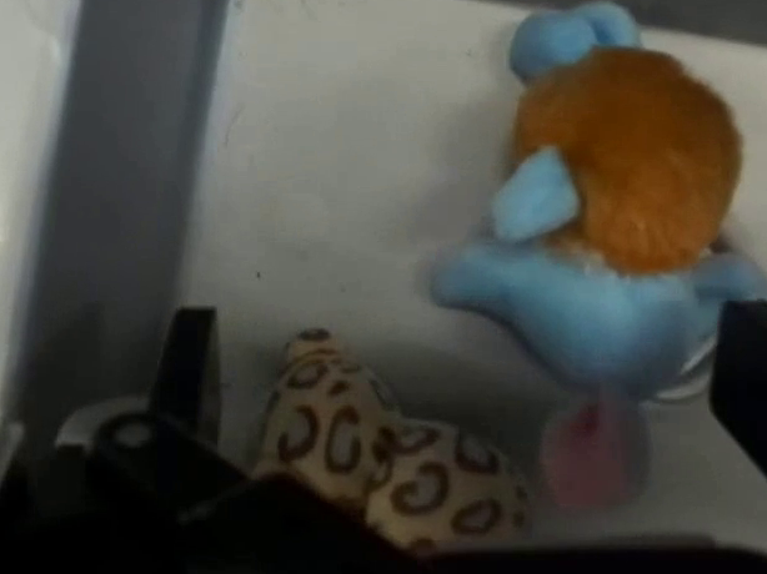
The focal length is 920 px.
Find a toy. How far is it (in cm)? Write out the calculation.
Position in the image: (402, 469)
Edge pixels: (272, 394), (529, 518)
Size in pixels = √((529 - 272)² + (518 - 394)²) = 285 px
True size ≈ 5.7 cm
Distance from the camera = focal length × true size / size in pixels = 920 × 5.7 / 285 = 18.4 cm
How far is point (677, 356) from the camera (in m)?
0.177
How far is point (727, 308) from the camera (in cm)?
14.9
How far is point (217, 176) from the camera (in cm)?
21.2
